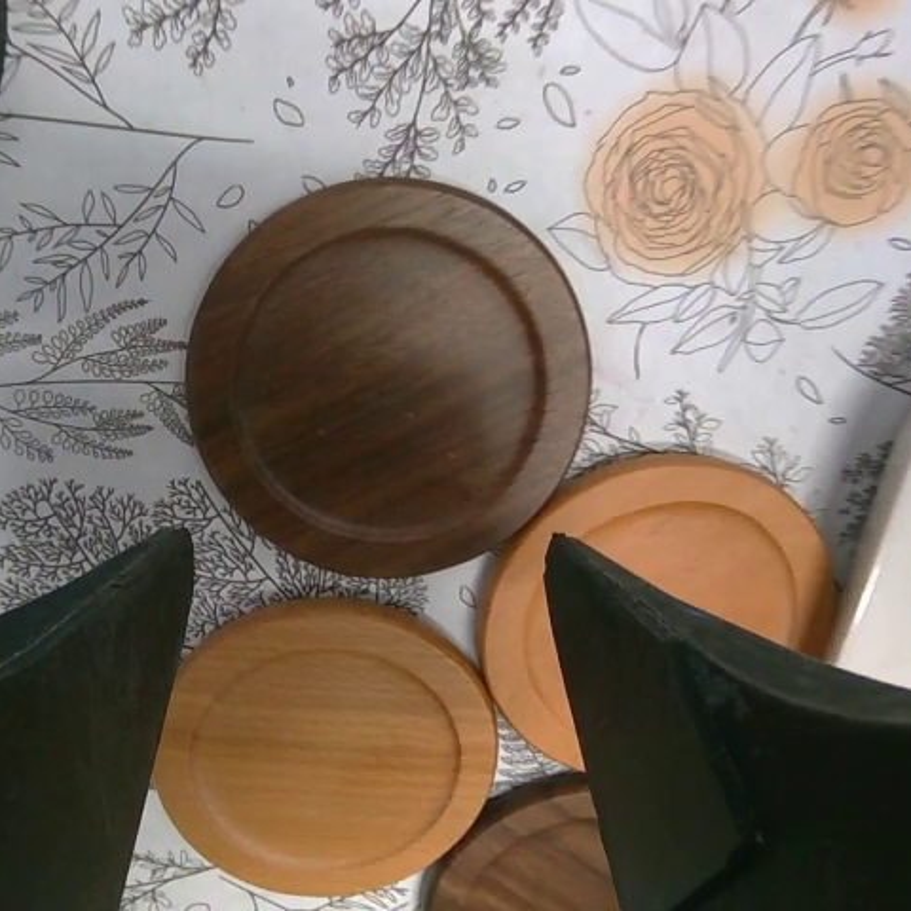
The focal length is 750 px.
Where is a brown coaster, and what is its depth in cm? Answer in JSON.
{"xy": [388, 346], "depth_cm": 16.2}
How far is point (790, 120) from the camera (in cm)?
15.8
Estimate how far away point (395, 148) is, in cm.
15.6
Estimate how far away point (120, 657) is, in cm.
11.0
